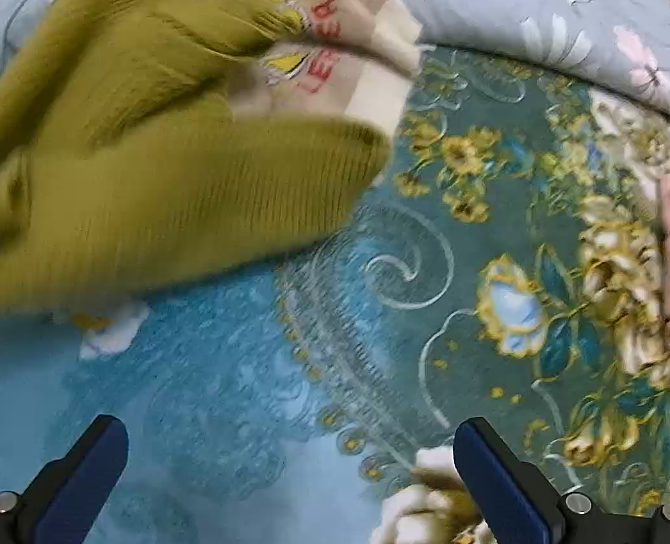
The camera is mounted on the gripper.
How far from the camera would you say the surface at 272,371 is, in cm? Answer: 29.2 cm
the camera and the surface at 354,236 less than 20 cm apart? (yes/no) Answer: no
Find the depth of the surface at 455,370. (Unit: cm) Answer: 29.5 cm
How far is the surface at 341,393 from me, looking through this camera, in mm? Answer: 290 mm
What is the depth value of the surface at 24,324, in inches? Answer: 12.1 in
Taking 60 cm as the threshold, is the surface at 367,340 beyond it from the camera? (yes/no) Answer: no
